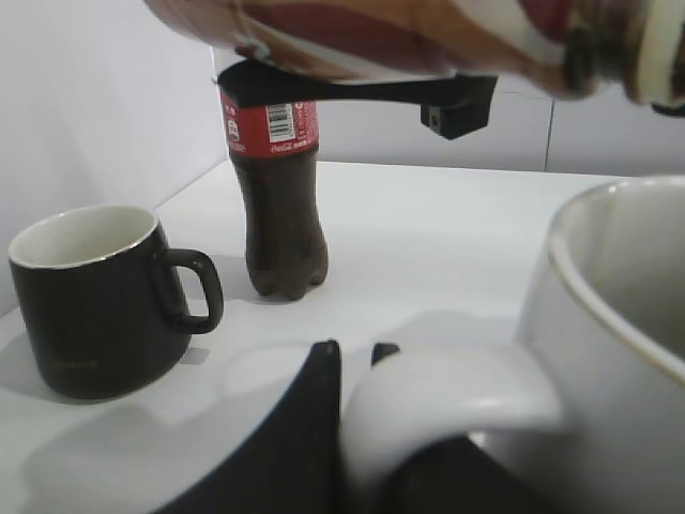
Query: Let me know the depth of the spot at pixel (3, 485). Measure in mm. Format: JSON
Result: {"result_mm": 255}
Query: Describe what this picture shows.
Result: A black mug with a pale inside and a dark soda bottle with a red label stand on a white surface, with a white cup close to the camera on the right and blurry objects along the top and bottom edges.
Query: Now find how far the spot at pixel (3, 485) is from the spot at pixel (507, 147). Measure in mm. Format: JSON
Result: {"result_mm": 555}
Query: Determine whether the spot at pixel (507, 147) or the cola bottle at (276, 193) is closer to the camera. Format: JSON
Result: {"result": "cola bottle at (276, 193)"}
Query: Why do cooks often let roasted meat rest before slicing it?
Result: Resting helps the meat hold on to more of its juices when it is cut.
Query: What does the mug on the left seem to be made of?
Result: It seems to be made of glazed ceramic.
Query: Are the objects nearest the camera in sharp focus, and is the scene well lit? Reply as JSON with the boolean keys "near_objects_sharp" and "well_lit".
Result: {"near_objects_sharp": false, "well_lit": true}
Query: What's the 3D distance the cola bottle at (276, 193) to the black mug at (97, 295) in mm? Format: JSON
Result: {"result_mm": 125}
